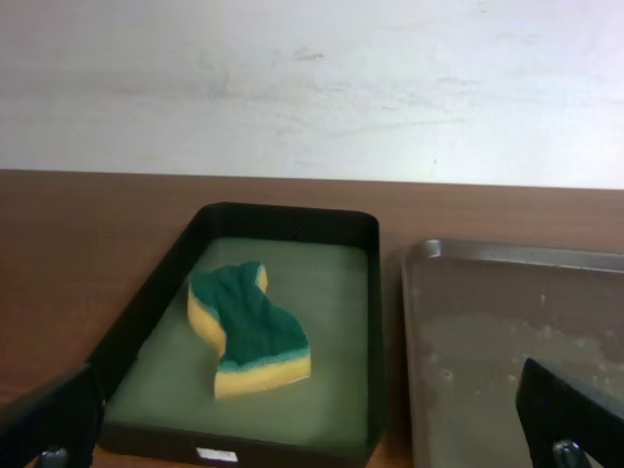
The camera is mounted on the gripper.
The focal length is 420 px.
The distance between the camera and the point at <293, 213> comes out to 0.45 m.
A straight line from the point at <572, 341> to the point at <544, 65> would be 0.37 m long.
Looking through the camera, the point at <572, 341> is about 0.34 m away.
